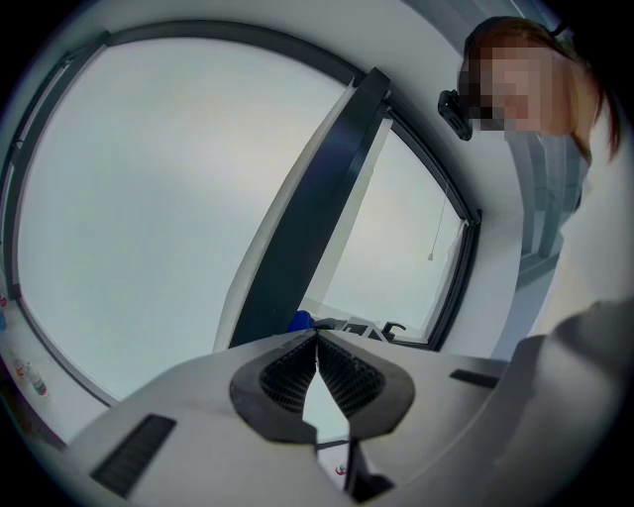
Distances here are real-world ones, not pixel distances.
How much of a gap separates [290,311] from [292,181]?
0.269 m

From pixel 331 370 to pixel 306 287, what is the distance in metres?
0.230

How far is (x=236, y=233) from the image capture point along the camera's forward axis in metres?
0.305

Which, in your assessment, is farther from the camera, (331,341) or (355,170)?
(355,170)

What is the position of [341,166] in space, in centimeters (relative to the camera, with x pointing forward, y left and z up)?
(27.9, -5.5, 18.4)

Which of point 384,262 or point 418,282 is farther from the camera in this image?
point 418,282

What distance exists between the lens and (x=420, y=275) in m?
0.566

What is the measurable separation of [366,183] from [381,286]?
0.350 m

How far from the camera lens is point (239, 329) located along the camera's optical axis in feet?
0.816

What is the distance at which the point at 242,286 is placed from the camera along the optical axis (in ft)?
0.932

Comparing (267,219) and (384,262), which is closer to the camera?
(267,219)

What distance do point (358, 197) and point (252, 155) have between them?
12.12 inches

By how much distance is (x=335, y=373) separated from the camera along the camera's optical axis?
8.2 cm

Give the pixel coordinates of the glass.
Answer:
[148, 198]

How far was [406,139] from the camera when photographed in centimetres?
42.4

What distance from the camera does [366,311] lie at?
48.8 cm

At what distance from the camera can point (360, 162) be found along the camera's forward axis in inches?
12.65

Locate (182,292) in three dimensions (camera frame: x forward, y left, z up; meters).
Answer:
(0.279, 0.310, -0.087)
